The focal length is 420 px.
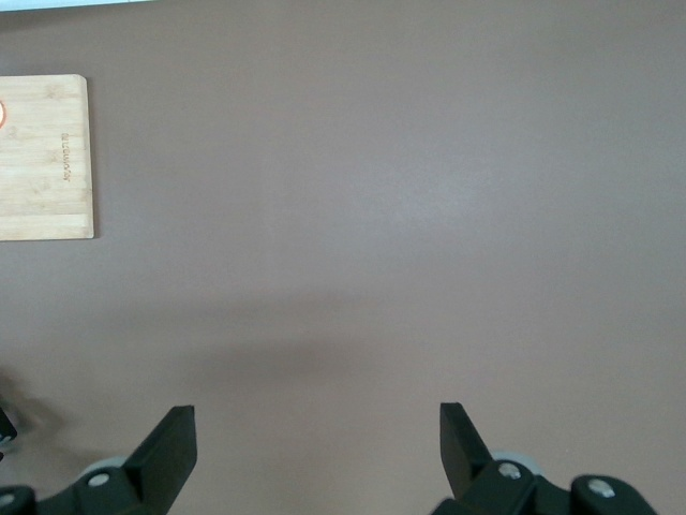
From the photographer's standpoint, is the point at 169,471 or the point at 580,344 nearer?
the point at 169,471

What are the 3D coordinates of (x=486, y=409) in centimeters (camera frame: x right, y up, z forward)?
(21.0, -22.4, 61.7)

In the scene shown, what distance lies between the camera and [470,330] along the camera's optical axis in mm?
613

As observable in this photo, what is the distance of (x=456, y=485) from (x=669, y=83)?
697 mm

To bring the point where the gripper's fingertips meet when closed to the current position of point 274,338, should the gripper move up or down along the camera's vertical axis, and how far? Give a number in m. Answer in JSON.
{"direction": "down", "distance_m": 0.059}

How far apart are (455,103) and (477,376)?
1.316 ft

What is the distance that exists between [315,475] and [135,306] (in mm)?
378

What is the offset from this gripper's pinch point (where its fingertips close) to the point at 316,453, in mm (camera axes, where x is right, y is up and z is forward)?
(-33, -236, 467)

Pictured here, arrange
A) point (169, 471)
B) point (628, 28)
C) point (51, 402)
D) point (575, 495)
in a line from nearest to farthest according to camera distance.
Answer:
point (575, 495) < point (169, 471) < point (628, 28) < point (51, 402)

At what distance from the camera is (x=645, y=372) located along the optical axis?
0.606 metres

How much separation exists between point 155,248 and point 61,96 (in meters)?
0.262

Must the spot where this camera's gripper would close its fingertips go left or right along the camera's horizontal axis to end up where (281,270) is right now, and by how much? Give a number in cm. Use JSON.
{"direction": "left", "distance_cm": 8.5}

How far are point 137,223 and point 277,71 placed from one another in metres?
0.308

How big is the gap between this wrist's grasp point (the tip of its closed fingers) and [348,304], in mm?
454

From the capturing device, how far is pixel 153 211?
0.622 metres

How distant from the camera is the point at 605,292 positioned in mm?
602

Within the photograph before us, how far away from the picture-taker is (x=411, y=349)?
2.026ft

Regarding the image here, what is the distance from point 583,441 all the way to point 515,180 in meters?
0.402

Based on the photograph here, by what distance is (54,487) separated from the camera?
64.8 cm

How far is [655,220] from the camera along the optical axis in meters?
0.595

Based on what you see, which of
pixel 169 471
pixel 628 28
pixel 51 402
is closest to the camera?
pixel 169 471

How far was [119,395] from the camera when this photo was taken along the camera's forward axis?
63.8 centimetres

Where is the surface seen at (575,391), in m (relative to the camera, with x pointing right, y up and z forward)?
(0.341, -0.196, 0.611)

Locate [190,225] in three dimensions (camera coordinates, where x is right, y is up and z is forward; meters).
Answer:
(-0.233, 0.050, 0.621)

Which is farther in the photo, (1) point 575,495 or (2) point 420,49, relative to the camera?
(2) point 420,49

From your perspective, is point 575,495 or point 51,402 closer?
point 575,495

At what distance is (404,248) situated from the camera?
611 mm
